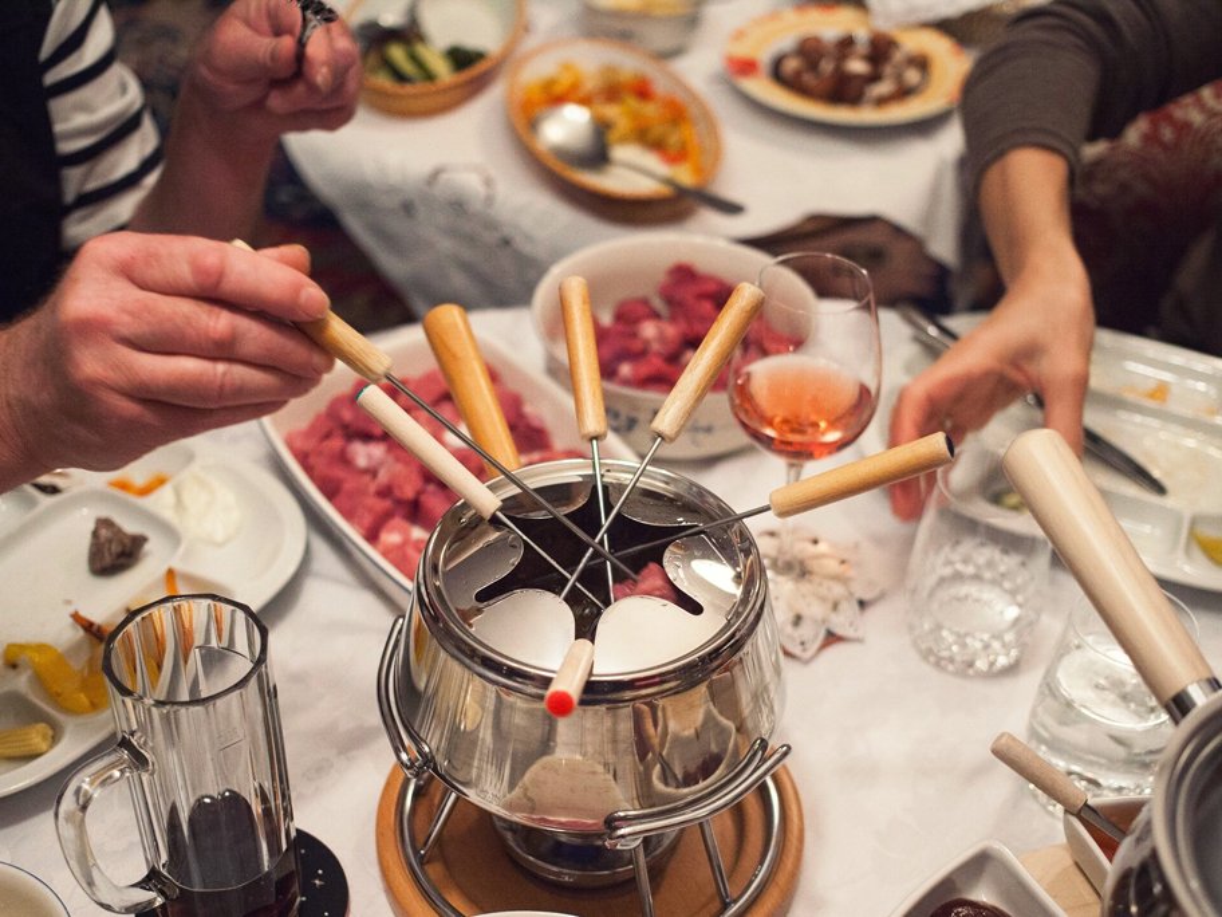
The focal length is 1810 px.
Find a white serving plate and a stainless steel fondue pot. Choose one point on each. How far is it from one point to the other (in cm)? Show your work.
White serving plate: pixel (405, 368), depth ~ 120.4 cm
Stainless steel fondue pot: pixel (617, 709), depth ~ 76.0 cm
Offset across the image ~ 21.7 cm
Depth offset = 120.4 - 76.0 = 44.4 cm
Straight-line distance = sqrt(offset across the image**2 + depth offset**2) = sqrt(21.7**2 + 44.4**2) = 49.4 cm
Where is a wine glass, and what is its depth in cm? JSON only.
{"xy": [807, 381], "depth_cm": 101.8}
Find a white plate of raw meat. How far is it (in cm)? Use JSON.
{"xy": [389, 472], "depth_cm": 109.1}
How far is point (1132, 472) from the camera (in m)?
1.136
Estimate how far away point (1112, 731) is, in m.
0.921
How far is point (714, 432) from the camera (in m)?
1.127
